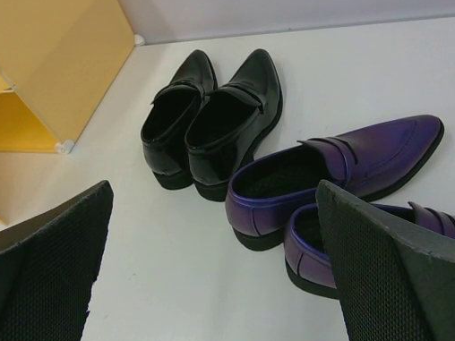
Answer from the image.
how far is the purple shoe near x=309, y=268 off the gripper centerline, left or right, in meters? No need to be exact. Right: 0.10 meters.
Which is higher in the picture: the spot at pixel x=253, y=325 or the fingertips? The fingertips.
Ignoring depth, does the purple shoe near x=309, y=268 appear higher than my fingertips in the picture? No.
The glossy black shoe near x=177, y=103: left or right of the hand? Left.
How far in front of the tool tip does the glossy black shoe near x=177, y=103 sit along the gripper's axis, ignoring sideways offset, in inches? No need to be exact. 12 inches.
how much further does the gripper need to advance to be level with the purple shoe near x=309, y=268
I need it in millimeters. 48 millimeters.
